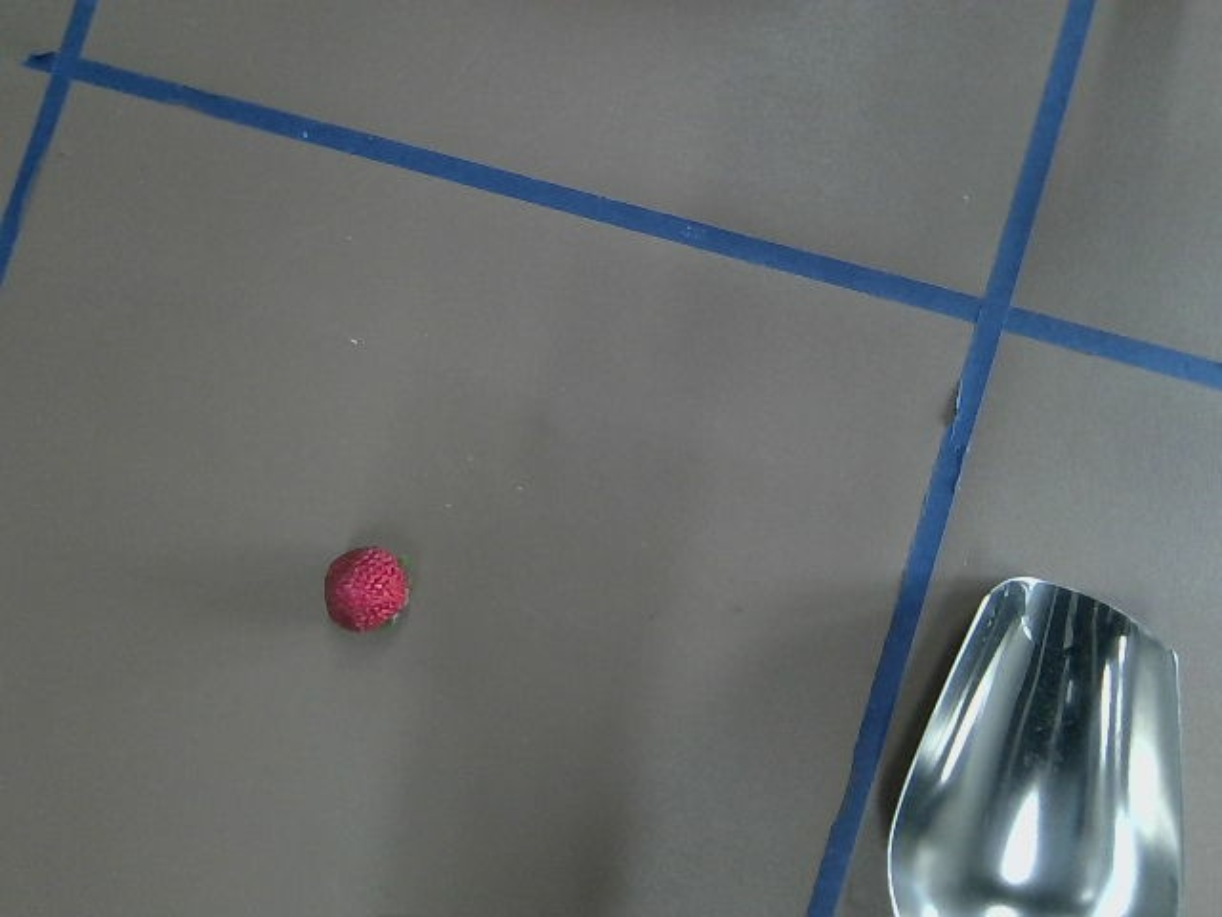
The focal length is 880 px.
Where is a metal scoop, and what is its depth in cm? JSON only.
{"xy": [1037, 810], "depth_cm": 31.4}
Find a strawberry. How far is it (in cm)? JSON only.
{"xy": [367, 587], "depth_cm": 32.9}
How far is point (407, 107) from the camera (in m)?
0.36
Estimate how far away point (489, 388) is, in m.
0.35
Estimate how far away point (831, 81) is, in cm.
35.2
